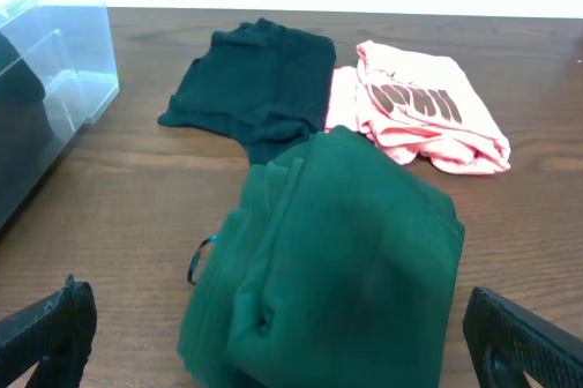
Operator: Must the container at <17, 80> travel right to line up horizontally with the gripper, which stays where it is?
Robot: yes
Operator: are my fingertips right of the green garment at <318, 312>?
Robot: no
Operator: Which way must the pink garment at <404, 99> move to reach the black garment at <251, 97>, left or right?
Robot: left
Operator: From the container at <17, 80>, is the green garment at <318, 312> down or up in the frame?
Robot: down
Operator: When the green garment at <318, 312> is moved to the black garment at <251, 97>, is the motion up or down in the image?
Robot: up
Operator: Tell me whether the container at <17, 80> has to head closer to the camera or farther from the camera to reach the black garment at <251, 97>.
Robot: farther
